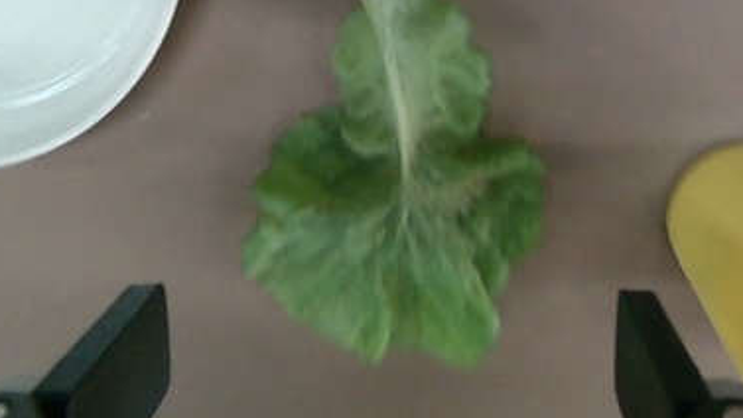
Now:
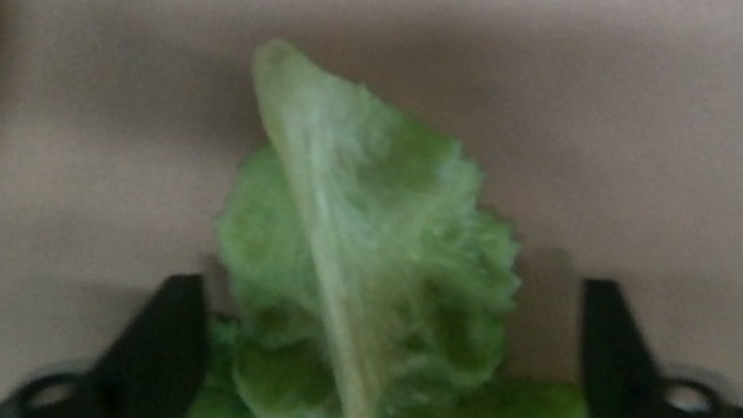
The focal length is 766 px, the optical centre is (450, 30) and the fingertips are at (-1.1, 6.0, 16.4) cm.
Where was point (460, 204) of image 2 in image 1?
[459, 39]
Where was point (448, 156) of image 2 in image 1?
[451, 13]
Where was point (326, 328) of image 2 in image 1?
[389, 100]
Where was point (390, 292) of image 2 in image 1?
[422, 83]
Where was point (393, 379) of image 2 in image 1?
[424, 128]
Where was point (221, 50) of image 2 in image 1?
out of view
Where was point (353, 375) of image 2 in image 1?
[404, 123]
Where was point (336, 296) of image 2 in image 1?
[395, 81]
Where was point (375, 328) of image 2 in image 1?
[415, 100]
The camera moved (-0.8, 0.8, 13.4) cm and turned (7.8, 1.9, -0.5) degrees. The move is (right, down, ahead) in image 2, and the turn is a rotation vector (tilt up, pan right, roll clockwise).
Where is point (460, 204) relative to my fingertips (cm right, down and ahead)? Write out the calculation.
Same point in image 1: (459, 39)
Lens distortion: small
Corrected for the turn = (459, 39) rotated by (-7.8, -1.9, 0.5) degrees = (433, 144)
Disparity in y = 144 − 204 = -60 px
Pixels from centre = 144 − 30 = 114 px
Depth = (focal length × move down − pixels from centre × move ahead) / disparity = (766 × 0.8 − 114 × 13.4) / (-60) = (612.8 − 1527.6) / (-60) = -914.8 / (-60) = 15.2 cm
Right of the camera = (x − centre x) × depth / focal length = (460 − 450) × 15.2 / 766 = 0.2 cm
Down from the camera = (y − centre y) × depth / focal length = (204 − 30) × 15.2 / 766 = 3.5 cm
From the fingertips = (right, down, depth) − fingertips = (0.2, 3.5, 15.2) − (-1.1, 6.0, 16.4) = (1.3, -2.5, -1.2) cm
Would the fingertips close on that exact spot? no
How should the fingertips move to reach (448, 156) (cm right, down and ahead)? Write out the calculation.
Same point in image 1: (451, 13)
Lens distortion: small
Corrected for the turn = (451, 13) rotated by (-7.8, -1.9, 0.5) degrees = (425, 118)
Disparity in y = 118 − 156 = -38 px
Pixels from centre = 118 − 30 = 88 px
Depth = (focal length × move down − pixels from centre × move ahead) / disparity = (766 × 0.8 − 88 × 13.4) / (-38) = (612.8 − 1179.2) / (-38) = -566.4 / (-38) = 14.9 cm
Right of the camera = (x − centre x) × depth / focal length = (448 − 450) × 14.9 / 766 = 0.0 cm
Down from the camera = (y − centre y) × depth / focal length = (156 − 30) × 14.9 / 766 = 2.5 cm
From the fingertips = (right, down, depth) − fingertips = (0.0, 2.5, 14.9) − (-1.1, 6.0, 16.4) = (1.1, -3.5, -1.5) cm
Would the fingertips close on that exact spot? no
